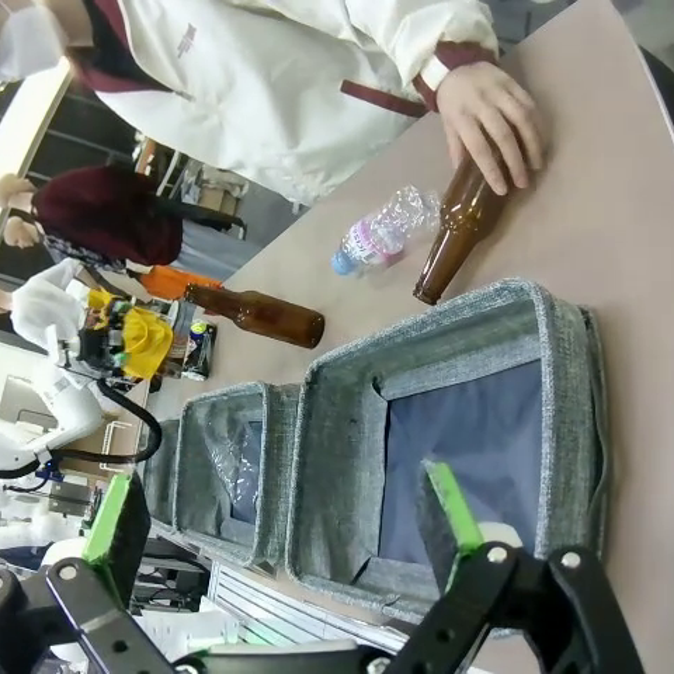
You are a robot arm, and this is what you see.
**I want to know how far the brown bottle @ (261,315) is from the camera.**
26 in

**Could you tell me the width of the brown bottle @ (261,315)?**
2 in

